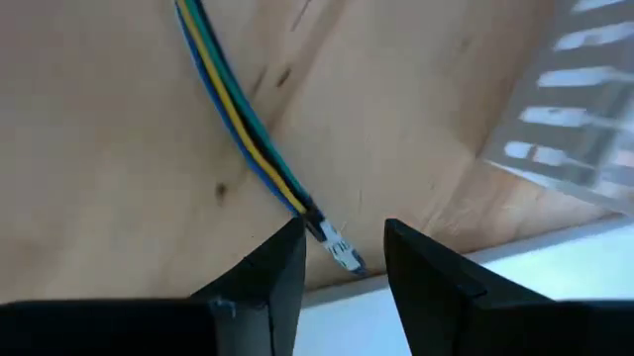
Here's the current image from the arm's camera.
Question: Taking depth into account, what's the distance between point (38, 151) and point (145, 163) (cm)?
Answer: 3.3 centimeters

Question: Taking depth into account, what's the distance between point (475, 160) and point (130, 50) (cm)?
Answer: 14.1 centimeters

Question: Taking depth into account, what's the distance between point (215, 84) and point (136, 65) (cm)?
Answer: 2.6 centimeters

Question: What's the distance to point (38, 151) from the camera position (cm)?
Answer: 10.6 centimeters

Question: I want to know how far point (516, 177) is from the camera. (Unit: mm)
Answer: 149 millimeters

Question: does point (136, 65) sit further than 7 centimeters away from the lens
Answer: yep

